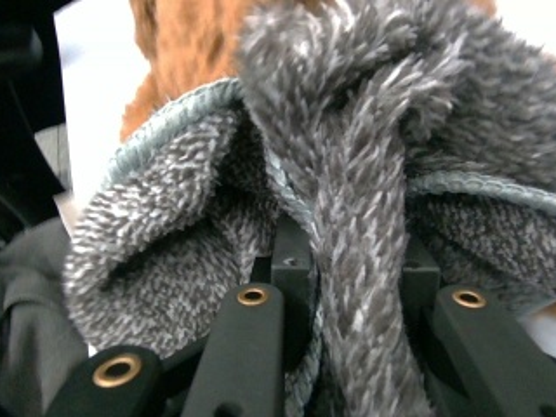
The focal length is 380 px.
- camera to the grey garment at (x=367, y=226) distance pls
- Roughly 73 mm.
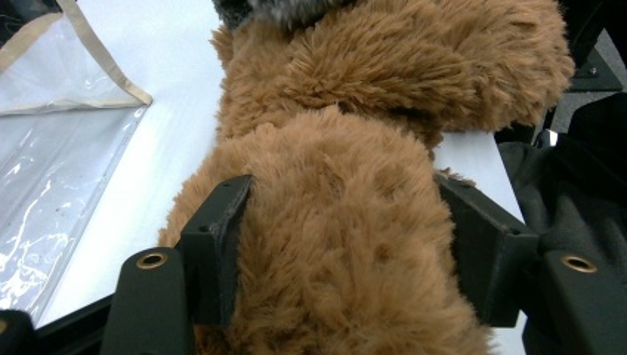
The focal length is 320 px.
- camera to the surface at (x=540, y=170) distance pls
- Roughly 324 mm.
